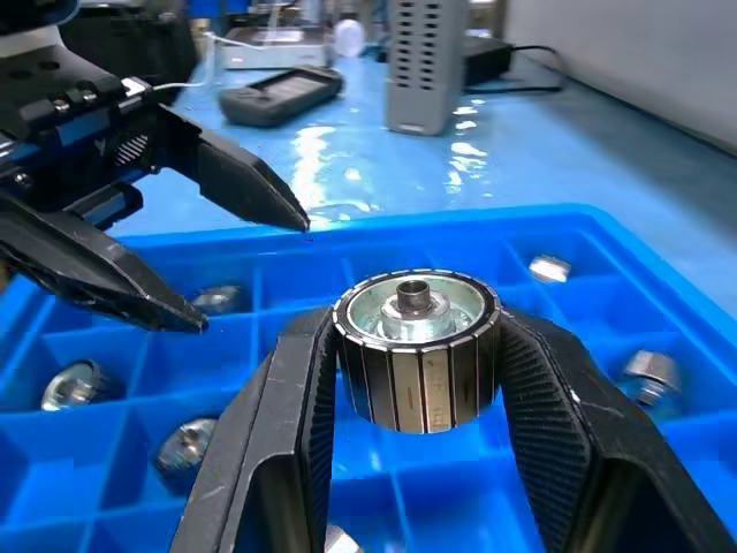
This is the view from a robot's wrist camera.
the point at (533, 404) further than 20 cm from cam no
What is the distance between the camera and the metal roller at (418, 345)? 8.1 cm
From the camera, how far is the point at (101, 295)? 12.5 cm
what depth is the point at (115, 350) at 23.0 cm
